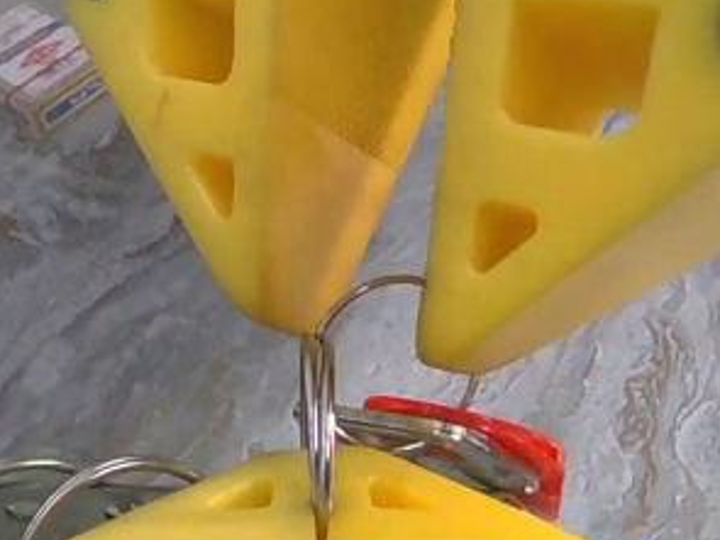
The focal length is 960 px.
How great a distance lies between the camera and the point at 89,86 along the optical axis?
44.2 cm

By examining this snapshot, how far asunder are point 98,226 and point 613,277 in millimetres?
343

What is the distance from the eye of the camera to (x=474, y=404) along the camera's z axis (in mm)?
321

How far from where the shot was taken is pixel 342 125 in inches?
3.68

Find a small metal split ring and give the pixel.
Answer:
(318, 414)

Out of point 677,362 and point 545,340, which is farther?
point 677,362

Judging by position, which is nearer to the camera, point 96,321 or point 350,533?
point 350,533

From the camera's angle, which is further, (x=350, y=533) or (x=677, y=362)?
(x=677, y=362)

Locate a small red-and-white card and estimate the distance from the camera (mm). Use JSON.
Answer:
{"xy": [30, 67], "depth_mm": 441}

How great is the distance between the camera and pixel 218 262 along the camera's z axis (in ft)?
0.289

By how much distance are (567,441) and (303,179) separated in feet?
0.790

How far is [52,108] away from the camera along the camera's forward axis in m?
0.429

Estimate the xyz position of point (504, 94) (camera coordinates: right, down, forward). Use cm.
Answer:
(1.1, -1.3, 7.2)

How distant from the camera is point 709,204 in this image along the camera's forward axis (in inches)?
2.79

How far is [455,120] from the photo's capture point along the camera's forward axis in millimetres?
74

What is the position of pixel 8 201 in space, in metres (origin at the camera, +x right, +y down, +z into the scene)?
(-0.153, -0.030, 0.408)

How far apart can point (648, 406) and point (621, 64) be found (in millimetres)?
257

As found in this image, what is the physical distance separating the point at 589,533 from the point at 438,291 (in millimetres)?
233

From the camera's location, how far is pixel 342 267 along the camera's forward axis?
0.099 m
